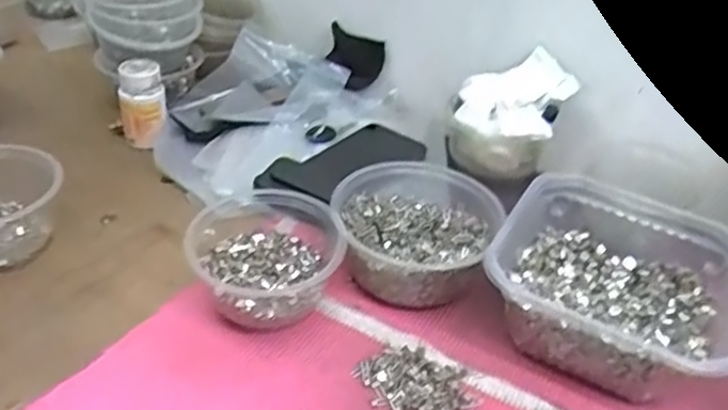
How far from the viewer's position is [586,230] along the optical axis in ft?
1.84

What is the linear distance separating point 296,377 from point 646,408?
0.808 ft

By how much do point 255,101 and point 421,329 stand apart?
0.33 metres

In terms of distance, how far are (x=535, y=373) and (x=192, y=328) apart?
0.829 feet

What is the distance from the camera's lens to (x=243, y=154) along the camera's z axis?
0.68 m

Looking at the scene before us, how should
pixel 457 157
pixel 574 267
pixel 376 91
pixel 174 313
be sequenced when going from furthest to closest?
1. pixel 376 91
2. pixel 457 157
3. pixel 574 267
4. pixel 174 313

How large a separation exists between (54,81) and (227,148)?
9.86 inches

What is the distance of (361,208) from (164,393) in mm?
204

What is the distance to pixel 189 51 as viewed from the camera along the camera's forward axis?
28.90 inches

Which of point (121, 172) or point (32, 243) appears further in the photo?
point (121, 172)

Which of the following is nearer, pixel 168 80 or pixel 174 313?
pixel 174 313

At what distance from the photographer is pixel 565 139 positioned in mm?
650

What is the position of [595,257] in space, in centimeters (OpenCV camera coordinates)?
(19.4, 4.4, 55.7)

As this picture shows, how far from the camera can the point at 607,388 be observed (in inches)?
18.37

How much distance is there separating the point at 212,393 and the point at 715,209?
1.504 feet

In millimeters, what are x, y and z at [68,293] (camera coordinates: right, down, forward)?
(-234, 70, 526)

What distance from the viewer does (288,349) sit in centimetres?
48.4

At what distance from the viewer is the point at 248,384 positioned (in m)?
0.46

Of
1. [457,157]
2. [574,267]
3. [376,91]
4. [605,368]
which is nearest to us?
[605,368]

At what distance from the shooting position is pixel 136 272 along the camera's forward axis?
1.772 ft

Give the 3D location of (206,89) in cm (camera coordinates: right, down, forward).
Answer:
(-17.7, -13.0, 74.8)

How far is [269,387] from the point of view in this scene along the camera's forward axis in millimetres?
456
